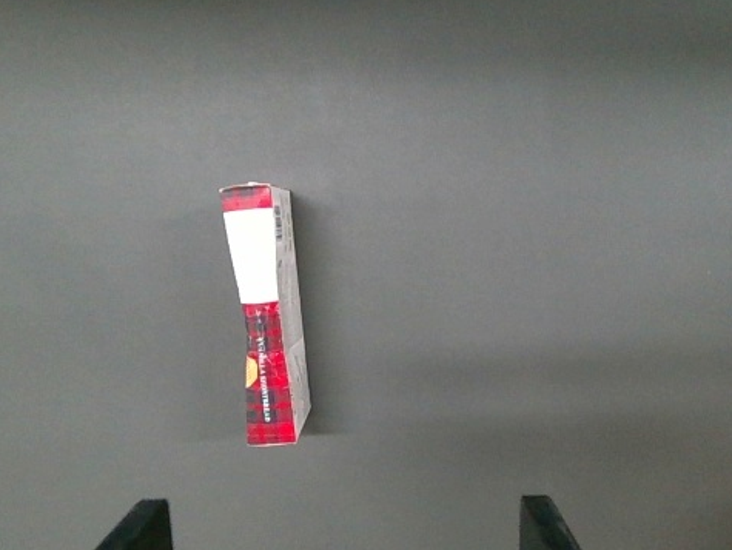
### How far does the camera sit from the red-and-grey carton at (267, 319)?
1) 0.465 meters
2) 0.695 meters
1) 0.465 meters

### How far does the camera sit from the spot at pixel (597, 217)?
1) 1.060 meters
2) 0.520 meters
2) 0.520 meters

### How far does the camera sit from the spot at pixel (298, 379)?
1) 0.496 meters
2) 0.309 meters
1) 0.496 meters

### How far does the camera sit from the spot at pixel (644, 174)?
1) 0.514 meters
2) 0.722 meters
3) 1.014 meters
1) 0.514 meters

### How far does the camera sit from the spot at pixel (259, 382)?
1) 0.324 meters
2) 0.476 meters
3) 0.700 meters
2) 0.476 meters

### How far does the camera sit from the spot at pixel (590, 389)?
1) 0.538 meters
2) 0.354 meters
1) 0.538 meters

